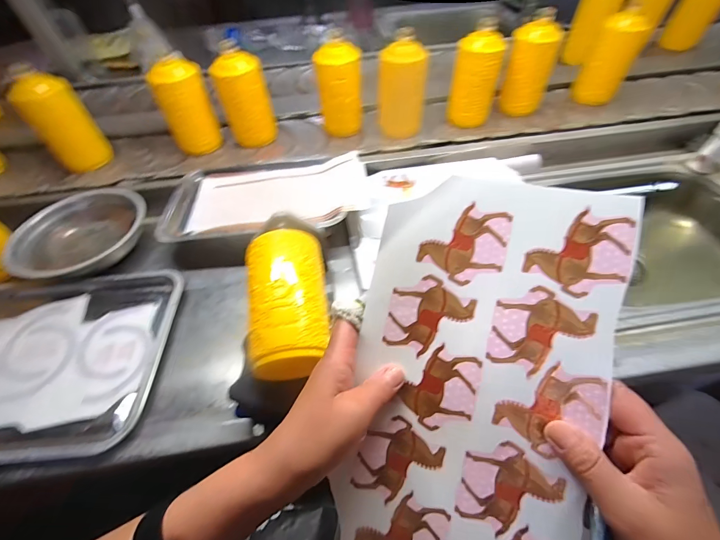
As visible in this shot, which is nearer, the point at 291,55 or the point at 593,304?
the point at 593,304

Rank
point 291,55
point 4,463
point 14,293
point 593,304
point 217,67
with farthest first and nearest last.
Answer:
point 291,55 > point 217,67 > point 14,293 > point 4,463 > point 593,304

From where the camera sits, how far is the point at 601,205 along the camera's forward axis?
0.245 meters

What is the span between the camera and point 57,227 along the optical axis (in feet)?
1.967

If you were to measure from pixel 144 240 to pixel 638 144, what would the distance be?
99.4 cm

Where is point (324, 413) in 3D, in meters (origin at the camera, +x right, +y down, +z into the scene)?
(-0.023, 0.094, 0.220)

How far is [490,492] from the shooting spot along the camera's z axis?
0.241m

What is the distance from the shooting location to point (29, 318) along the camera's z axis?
53.2 centimetres

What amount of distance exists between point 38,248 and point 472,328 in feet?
2.345

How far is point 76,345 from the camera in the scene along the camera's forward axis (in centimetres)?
48.7

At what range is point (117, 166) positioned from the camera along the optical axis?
2.513 feet

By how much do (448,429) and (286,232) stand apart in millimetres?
269

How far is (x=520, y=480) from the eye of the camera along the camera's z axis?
9.34 inches

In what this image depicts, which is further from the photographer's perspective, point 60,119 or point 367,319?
point 60,119

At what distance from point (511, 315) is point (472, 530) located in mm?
156

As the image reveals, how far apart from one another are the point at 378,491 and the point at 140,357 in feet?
1.211

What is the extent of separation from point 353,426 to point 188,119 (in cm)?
72.1

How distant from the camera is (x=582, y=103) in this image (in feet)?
2.686

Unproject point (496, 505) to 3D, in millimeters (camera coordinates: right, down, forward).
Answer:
(97, 167, 240)

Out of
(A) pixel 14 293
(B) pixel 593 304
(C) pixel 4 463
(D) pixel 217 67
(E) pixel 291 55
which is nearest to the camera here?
(B) pixel 593 304

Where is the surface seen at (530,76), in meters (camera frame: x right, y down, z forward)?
(0.367, -0.416, 0.727)

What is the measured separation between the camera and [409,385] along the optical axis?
0.872 feet

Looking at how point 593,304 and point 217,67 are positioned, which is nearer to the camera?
point 593,304
